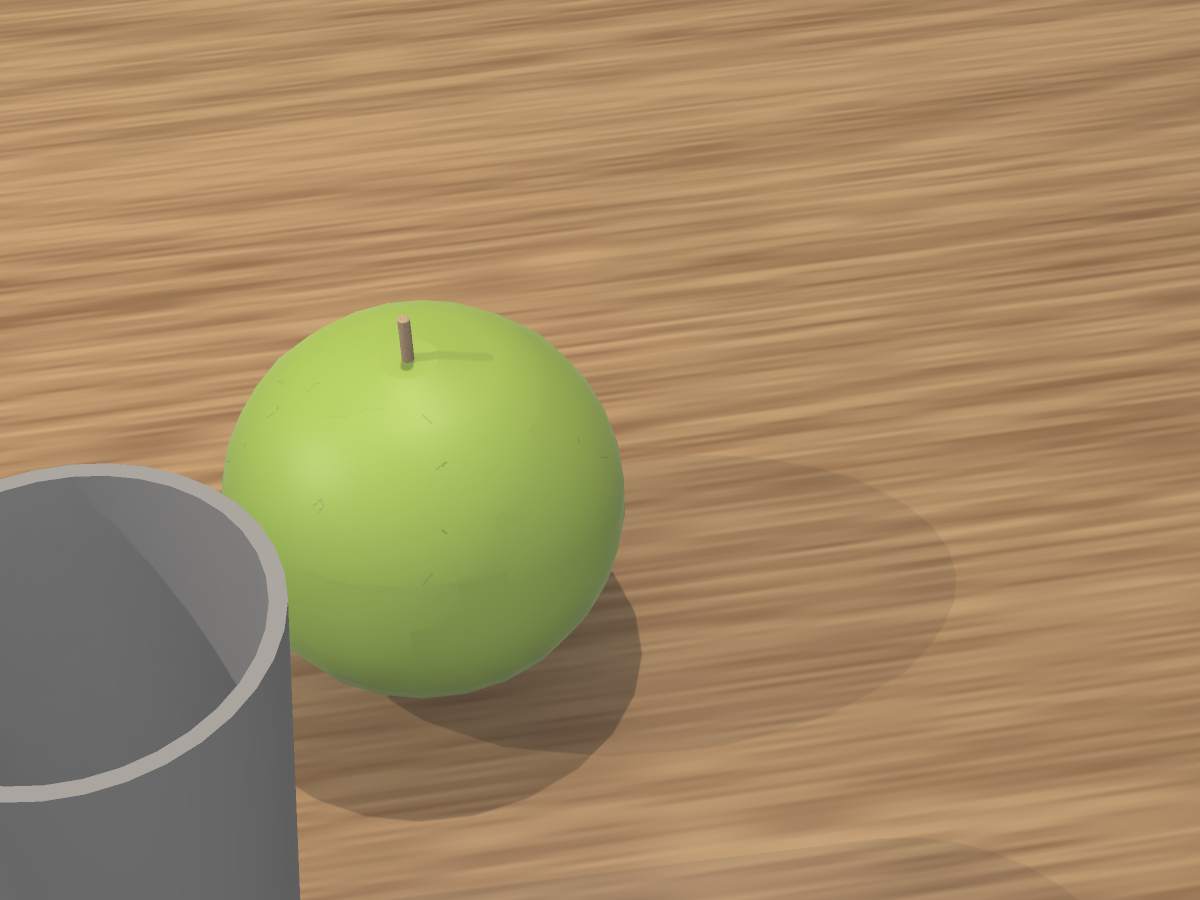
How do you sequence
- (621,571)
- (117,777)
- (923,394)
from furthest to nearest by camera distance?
(923,394) → (621,571) → (117,777)

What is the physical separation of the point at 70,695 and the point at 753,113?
1.002ft

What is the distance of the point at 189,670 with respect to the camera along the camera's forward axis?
1.386 ft

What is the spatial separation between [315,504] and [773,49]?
275 millimetres

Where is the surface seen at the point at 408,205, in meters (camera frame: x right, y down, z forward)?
(-0.051, -0.065, 0.638)

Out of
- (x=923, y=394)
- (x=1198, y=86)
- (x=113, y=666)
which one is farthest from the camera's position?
(x=1198, y=86)

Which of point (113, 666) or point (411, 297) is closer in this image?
point (113, 666)

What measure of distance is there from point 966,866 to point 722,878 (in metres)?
0.05

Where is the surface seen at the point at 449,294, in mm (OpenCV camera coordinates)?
(-38, -39, 610)

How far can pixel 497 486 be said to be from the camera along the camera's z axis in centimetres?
46.4

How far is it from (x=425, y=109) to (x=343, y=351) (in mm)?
204

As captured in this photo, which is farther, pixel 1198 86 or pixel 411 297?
pixel 1198 86

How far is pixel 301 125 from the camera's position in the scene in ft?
2.19

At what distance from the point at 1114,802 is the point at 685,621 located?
0.328 feet

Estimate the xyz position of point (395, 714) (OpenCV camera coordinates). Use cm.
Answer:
(-4.3, 5.6, 50.9)

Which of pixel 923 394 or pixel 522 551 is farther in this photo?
pixel 923 394

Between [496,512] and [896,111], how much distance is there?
0.25m

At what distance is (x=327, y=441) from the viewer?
1.530 ft

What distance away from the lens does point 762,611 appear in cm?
52.7

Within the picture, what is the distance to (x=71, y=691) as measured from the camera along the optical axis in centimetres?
42.6

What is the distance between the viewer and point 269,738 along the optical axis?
37.6 centimetres

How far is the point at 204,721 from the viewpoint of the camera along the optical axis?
359mm

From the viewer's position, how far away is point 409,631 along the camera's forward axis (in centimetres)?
46.8
